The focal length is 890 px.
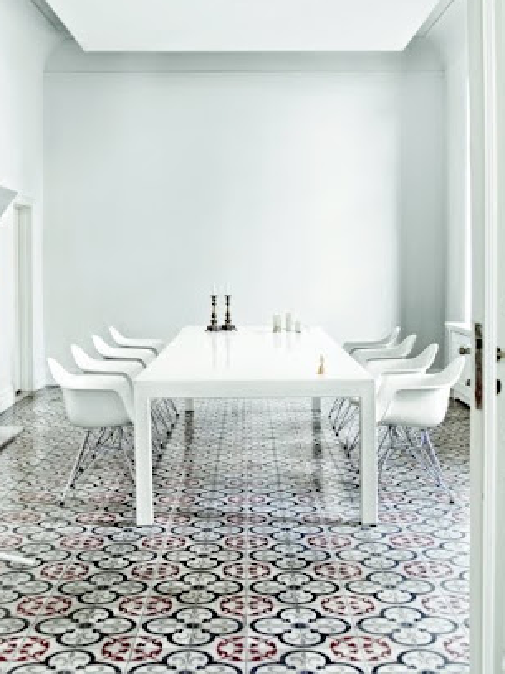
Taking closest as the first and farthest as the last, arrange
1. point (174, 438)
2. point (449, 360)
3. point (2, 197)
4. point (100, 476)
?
point (2, 197) < point (100, 476) < point (174, 438) < point (449, 360)

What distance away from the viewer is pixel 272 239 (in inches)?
416

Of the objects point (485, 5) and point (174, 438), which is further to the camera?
point (174, 438)

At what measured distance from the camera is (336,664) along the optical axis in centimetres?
329

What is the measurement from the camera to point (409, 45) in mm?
10442

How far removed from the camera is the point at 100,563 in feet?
14.5

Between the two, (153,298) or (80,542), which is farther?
(153,298)

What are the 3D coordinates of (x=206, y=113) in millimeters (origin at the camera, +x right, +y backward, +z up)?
(-547, -10409, 2634)

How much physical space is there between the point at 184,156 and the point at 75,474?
18.2 ft

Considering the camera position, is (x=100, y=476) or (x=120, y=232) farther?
(x=120, y=232)

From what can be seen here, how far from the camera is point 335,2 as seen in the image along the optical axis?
304 inches

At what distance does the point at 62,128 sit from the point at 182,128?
4.66ft

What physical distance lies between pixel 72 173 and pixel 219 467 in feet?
17.4

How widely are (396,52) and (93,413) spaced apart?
6.69 meters

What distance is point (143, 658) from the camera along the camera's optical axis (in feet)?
11.0

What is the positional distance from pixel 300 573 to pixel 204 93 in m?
7.34

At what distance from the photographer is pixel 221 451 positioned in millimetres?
7001

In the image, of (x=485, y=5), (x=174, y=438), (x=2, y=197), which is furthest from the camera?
(x=174, y=438)

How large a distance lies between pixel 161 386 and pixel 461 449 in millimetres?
2993

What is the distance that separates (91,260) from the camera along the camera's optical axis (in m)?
10.6

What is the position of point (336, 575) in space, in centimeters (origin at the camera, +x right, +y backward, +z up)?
(39, -424, -111)

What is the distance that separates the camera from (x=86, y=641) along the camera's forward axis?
3.51m

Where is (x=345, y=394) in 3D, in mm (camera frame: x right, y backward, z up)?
(519, -5033, -322)
